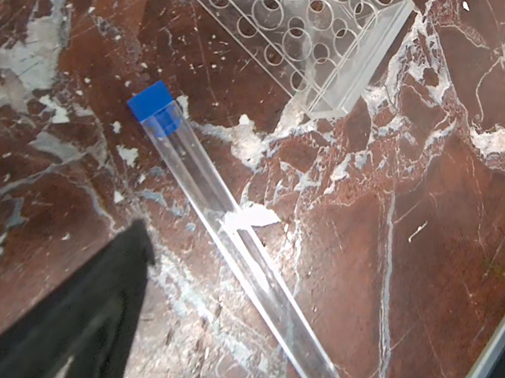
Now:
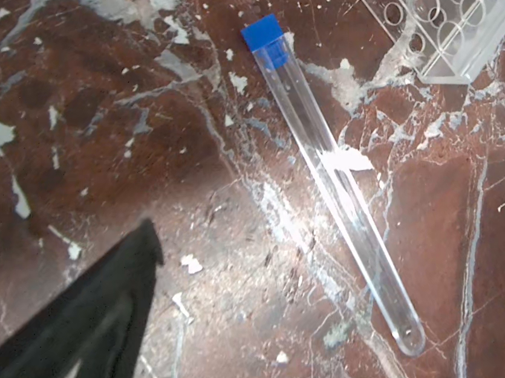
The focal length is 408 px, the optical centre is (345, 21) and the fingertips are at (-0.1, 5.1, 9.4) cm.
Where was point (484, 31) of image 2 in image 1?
[359, 62]
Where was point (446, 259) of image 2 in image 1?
[360, 300]
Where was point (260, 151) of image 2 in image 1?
[155, 223]
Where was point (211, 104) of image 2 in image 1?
[98, 182]
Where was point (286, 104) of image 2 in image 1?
[181, 170]
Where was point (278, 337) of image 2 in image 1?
out of view
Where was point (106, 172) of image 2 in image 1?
out of view
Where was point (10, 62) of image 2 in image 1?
out of view
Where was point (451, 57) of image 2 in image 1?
[327, 91]
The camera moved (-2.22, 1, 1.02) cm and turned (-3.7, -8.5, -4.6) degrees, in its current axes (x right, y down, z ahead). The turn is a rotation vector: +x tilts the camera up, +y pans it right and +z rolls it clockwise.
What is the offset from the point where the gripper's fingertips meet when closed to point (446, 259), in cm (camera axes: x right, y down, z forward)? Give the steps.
Match in image 1: (360, 300)
Lens distortion: small
Without the rotation = (360, 300) rotated by (3.7, 8.5, 4.6) degrees = (399, 269)
Shift in x = 399 − 446 = -47 px
Pixels from centre = 399 − 345 = 54 px
Depth = (focal length × move right − pixels from centre × move ahead) ÷ shift = (408 × (-2.22) − 54 × 1.02) ÷ (-47) = (-905.76 − 55.08) ÷ (-47) = -960.84 ÷ (-47) = 20.4 cm
Right of the camera ≈ 5.0 cm
Down from the camera ≈ 11.2 cm
Offset = (right, down, depth) − fingertips = (5.0, 11.2, 20.4) − (-0.1, 5.1, 9.4) = (5.1, 6.1, 11.0) cm
Between the fingers? no
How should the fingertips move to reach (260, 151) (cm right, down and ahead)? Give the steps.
Match in image 1: (155, 223)
Lens distortion: small
Without the rotation = (155, 223) rotated by (3.7, 8.5, 4.6) degrees = (215, 169)
Shift in x = 215 − 260 = -45 px
Pixels from centre = 215 − 345 = -130 px
Depth = (focal length × move right − pixels from centre × move ahead) ÷ shift = (408 × (-2.22) − (-130) × 1.02) ÷ (-45) = (-905.76 − (-132.6)) ÷ (-45) = -773.16 ÷ (-45) = 17.2 cm
Right of the camera ≈ -3.6 cm
Down from the camera ≈ 5.1 cm
Offset = (right, down, depth) − fingertips = (-3.6, 5.1, 17.2) − (-0.1, 5.1, 9.4) = (-3.5, 0.0, 7.8) cm
Between the fingers? no
